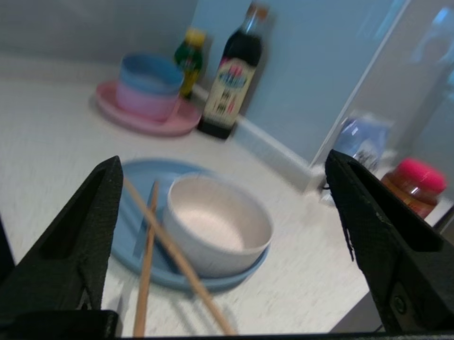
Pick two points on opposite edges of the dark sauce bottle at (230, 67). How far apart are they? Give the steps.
Physical size ≈ 6.4 cm
Edges: (219, 64), (252, 75)
Apparent size = sqrt((252 - 219)^2 + (75 - 64)^2) = 35 px
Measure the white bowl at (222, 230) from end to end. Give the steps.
Physical size ≈ 12.3 cm
Edges: (184, 176), (249, 267)
Apparent size = sqrt((249 - 184)^2 + (267 - 176)^2) = 112 px
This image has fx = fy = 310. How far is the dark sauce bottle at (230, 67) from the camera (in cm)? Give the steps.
Depth = focal length * physical size / apparent size = 310 * 6.4 / 35 = 56.7 cm
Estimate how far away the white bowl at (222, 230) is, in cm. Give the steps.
Depth = focal length * physical size / apparent size = 310 * 12.3 / 112 = 34.0 cm
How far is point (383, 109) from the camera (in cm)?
58.3
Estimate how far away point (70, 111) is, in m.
0.51
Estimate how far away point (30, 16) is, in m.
0.55
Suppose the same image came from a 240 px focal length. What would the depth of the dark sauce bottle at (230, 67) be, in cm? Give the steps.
Depth = focal length * physical size / apparent size = 240 * 6.4 / 35 = 43.9 cm
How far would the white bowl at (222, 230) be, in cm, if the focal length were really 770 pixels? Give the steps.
Depth = focal length * physical size / apparent size = 770 * 12.3 / 112 = 84.6 cm
